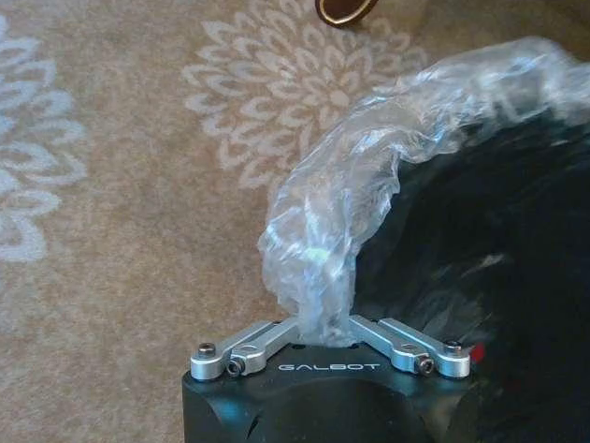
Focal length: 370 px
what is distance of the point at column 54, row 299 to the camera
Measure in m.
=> In this image, the depth of the point at column 54, row 299 is roughly 0.371 m.
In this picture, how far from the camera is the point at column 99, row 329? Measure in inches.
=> Looking through the camera, the point at column 99, row 329 is about 14.6 in away.
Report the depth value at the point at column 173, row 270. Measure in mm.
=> The z-distance from the camera to the point at column 173, row 270 is 412 mm.
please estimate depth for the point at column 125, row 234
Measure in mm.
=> Relative to the camera, the point at column 125, row 234 sits at a depth of 414 mm.
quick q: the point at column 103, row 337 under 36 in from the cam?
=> yes
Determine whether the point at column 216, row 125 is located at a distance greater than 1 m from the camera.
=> no
